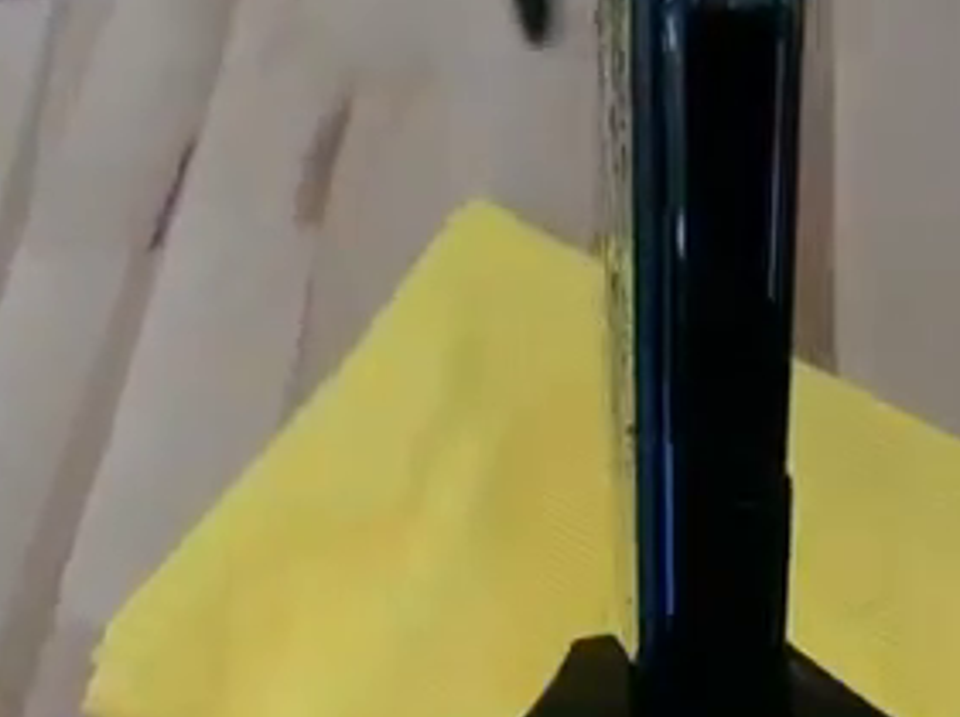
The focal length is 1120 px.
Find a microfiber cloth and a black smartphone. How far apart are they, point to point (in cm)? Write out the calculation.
Microfiber cloth: at (329, 657), depth ≈ 23.0 cm
Black smartphone: at (702, 8), depth ≈ 7.1 cm
Offset in the image plane ≈ 8.8 cm
Depth offset = 23.0 − 7.1 = 15.9 cm
Total distance = √(offset in the image plane² + depth offset²) = √(8.8² + 15.9²) = 18.2 cm
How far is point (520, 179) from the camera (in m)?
0.302
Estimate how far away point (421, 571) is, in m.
0.237
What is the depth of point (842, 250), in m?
0.282
